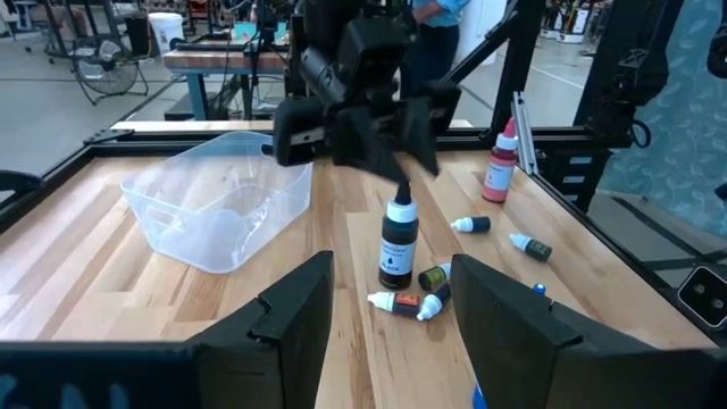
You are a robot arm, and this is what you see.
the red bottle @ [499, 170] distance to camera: 21 inches
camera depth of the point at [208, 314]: 14 inches
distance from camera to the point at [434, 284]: 15 inches
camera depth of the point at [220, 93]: 77 inches
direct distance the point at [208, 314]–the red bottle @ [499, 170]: 16 inches
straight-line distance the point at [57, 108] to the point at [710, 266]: 173 inches
